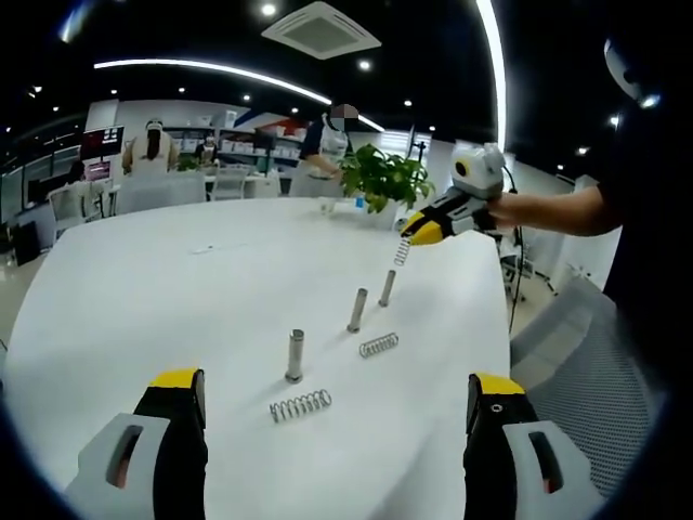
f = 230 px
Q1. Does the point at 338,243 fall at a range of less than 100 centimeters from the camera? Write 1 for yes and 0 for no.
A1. 1

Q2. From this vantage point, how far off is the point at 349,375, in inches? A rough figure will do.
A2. It's roughly 8 inches from the lens.

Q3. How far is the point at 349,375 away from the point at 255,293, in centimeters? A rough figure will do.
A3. Around 19 centimeters, point to point.

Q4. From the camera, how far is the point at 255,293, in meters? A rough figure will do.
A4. It's about 0.32 meters away.

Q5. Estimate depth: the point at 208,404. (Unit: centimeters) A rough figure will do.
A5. Around 15 centimeters.

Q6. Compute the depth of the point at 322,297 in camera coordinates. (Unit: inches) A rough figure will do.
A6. Estimated at 14 inches.

